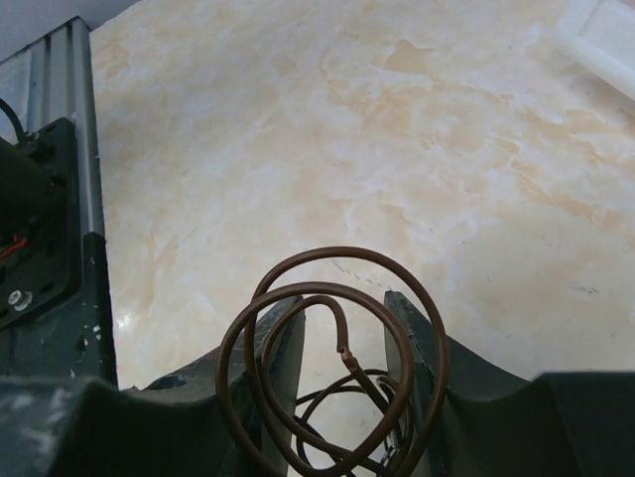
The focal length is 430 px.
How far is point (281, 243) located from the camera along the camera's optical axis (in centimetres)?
24.9

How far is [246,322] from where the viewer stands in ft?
0.34

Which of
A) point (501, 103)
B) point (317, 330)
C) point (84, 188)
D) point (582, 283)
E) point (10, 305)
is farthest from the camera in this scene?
point (84, 188)

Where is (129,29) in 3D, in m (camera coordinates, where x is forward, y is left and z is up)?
(0.474, 0.198, 0.222)

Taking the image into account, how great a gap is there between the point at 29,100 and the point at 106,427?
53.9 centimetres

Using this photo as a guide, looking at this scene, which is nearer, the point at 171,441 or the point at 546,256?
the point at 171,441

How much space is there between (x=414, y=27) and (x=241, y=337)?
0.27 metres

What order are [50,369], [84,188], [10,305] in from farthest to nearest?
[84,188] > [10,305] > [50,369]

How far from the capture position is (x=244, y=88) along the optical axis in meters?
0.34

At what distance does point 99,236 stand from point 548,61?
316mm

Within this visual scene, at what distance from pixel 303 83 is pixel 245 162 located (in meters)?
0.07

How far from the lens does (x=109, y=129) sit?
0.39 meters

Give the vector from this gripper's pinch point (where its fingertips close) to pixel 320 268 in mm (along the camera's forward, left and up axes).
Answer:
(81, 8, 5)

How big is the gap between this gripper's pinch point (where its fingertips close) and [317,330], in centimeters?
6.9

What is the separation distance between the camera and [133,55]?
0.44 metres

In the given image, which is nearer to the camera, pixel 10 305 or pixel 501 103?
pixel 501 103

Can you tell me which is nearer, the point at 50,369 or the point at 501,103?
the point at 501,103

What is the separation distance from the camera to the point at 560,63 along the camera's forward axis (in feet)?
0.76

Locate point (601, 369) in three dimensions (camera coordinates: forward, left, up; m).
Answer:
(0.160, -0.114, -0.052)

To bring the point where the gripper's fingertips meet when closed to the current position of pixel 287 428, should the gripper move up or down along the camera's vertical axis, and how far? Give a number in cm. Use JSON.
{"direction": "down", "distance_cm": 2.4}

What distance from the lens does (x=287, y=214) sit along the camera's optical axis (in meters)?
0.26

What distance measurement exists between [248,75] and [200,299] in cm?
18.9

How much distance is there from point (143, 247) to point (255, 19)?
22.8cm

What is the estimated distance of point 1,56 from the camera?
0.55 m

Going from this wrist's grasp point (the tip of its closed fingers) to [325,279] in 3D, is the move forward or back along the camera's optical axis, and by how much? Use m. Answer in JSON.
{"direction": "forward", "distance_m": 0.077}

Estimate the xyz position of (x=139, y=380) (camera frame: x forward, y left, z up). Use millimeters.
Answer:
(242, 96, -77)

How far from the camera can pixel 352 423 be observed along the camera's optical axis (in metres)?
0.18
